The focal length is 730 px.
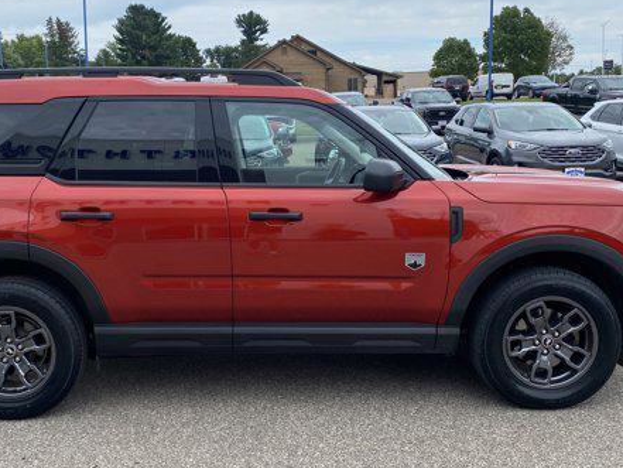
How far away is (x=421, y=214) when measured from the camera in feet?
12.7

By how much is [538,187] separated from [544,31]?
69.1 meters

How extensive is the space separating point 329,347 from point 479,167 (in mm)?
1737

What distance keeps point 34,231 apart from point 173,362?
1488 mm

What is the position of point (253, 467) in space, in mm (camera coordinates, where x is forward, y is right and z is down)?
(3463, -275, 1095)

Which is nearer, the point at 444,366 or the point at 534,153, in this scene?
the point at 444,366

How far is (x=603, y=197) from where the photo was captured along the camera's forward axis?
4.04 m

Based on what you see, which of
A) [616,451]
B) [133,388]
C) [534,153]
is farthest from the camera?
[534,153]

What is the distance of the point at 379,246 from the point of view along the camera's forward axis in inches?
152

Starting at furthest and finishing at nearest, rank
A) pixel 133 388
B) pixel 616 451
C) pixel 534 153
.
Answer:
pixel 534 153, pixel 133 388, pixel 616 451

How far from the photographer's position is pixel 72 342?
3.88 meters

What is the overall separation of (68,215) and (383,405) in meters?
2.03

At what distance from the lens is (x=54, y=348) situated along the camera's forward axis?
3.90 m

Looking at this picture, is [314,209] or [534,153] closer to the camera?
[314,209]

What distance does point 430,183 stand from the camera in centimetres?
398

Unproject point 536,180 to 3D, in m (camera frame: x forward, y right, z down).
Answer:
(4.19, 1.26, -0.30)

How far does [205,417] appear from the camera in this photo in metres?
3.99

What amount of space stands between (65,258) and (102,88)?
0.95 metres

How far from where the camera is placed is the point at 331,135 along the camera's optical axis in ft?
13.2

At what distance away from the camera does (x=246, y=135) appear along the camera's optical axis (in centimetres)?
398

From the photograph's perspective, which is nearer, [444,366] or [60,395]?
[60,395]

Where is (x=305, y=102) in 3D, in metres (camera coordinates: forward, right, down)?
(4.02, -0.03, -0.73)

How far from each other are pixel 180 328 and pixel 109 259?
1.76 feet
